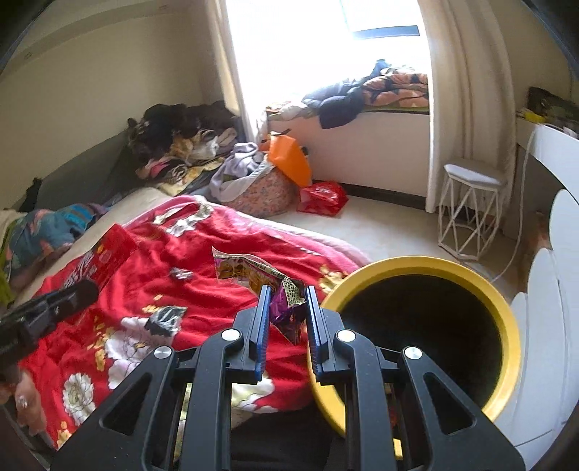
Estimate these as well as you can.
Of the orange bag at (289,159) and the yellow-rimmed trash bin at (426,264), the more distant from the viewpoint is the orange bag.
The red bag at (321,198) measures 0.361m across.
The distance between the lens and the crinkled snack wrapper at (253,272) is 0.136m.
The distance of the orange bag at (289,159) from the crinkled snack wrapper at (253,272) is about 1.491m.
